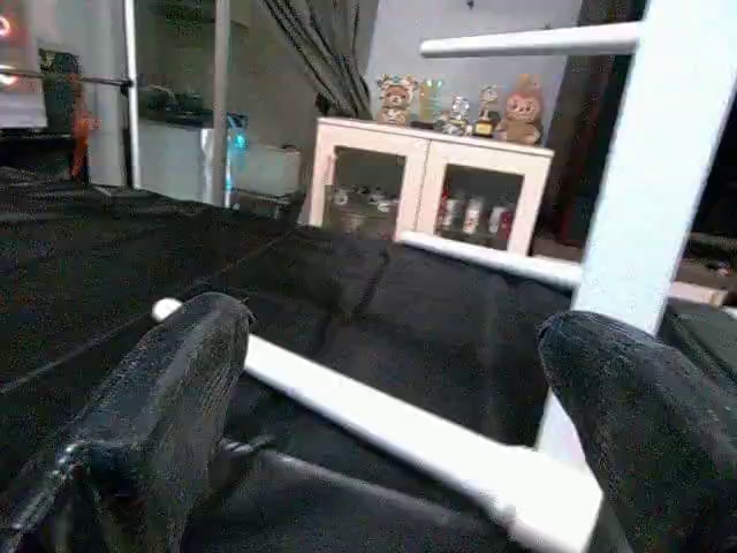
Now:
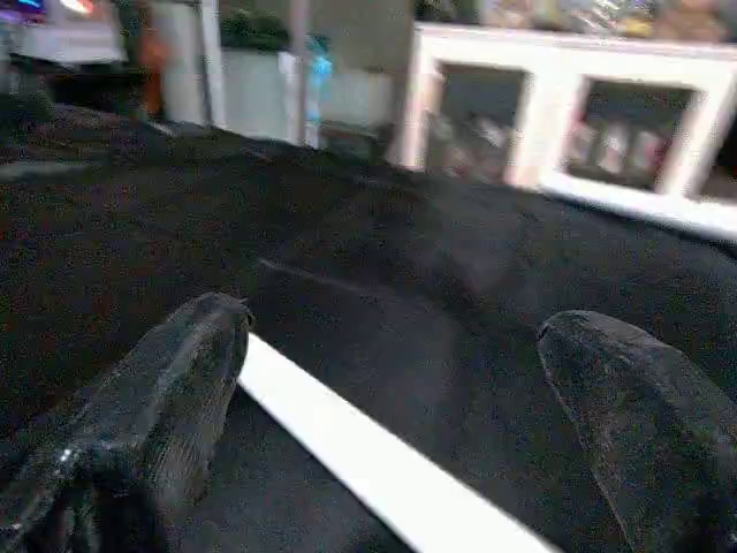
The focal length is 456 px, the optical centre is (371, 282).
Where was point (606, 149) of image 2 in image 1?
[464, 217]
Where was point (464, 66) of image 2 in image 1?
[356, 151]
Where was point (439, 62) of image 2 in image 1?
[336, 147]
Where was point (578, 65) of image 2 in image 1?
[443, 154]
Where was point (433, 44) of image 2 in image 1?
[332, 133]
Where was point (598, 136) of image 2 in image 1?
[458, 208]
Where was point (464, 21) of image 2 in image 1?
[359, 115]
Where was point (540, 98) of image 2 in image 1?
[417, 178]
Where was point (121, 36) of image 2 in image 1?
[50, 107]
